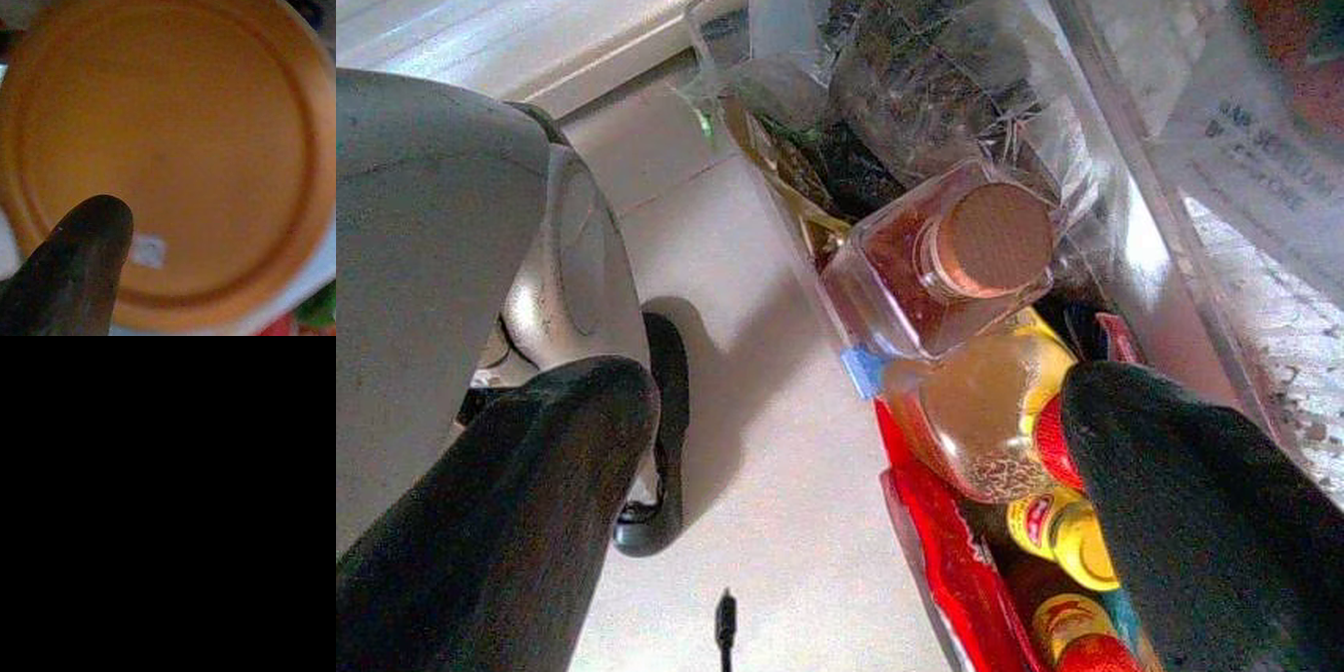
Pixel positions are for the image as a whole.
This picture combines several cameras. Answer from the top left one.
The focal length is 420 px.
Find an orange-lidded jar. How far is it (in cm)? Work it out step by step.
Position in the image: (169, 135)
Edge pixels: (25, 36), (316, 245)
Span in the image = sqrt((316 - 25)^2 + (245 - 36)^2) = 358 px
Real span ≈ 12.2 cm
Depth = focal length * real span / span in the image = 420 * 12.2 / 358 = 14.3 cm
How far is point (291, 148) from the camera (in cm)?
13.9
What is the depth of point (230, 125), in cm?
14.0
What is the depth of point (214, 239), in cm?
14.8
